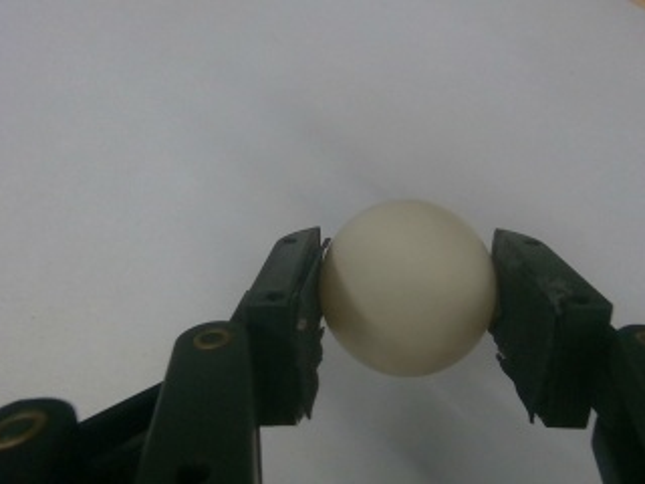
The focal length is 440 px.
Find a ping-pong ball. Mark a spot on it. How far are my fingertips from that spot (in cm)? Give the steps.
Where the fingertips would meet: at (396, 267), depth ≈ 11.2 cm
Ping-pong ball: at (408, 277), depth ≈ 8.8 cm
Forward = object depth − fingertip depth = 8.8 − 11.2 = -2.4 cm
Right of the fingertips ≈ 0.0 cm
Down from the fingertips ≈ 0.1 cm
Total distance = √(forward² + right² + down²) = √((-2.4)² + 0.0² + 0.1²) = 2.4 cm
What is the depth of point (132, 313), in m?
0.166
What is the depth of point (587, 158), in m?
0.204
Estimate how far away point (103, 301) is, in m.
0.167
